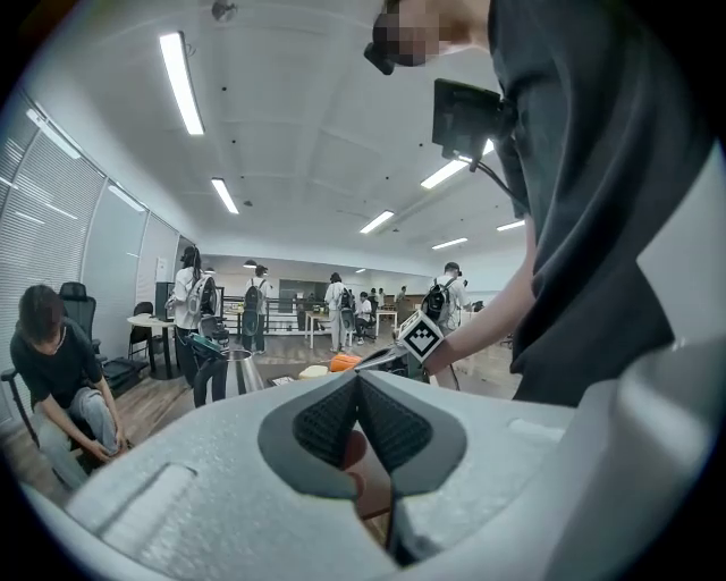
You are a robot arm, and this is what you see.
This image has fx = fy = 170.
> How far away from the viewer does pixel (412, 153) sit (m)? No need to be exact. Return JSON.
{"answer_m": 2.56}
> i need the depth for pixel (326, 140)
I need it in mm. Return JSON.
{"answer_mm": 2377}
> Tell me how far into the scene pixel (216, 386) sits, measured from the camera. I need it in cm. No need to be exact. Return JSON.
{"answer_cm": 33}
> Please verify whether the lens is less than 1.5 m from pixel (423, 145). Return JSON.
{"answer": false}
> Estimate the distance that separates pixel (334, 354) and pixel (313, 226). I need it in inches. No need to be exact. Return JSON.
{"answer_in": 142}
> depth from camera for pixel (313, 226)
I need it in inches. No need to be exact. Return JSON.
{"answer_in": 190}
